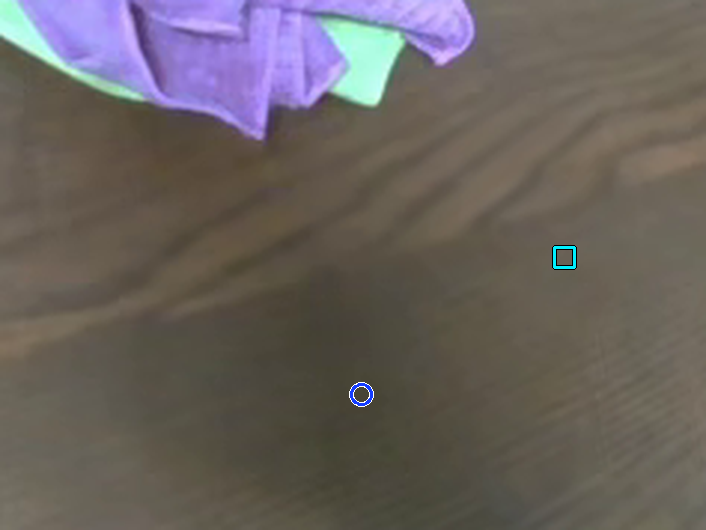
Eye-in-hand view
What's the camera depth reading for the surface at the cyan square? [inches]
16.9
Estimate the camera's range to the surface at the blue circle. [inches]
15.0
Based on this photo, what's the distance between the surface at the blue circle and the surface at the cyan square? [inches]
4.6
